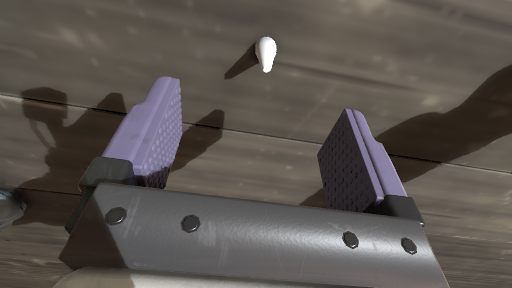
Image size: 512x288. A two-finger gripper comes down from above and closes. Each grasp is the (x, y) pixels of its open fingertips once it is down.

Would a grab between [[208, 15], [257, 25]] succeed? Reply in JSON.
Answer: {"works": false, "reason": "misses"}

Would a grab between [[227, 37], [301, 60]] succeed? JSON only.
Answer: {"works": true}

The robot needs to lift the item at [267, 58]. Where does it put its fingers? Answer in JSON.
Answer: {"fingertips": [[242, 48], [289, 46]]}

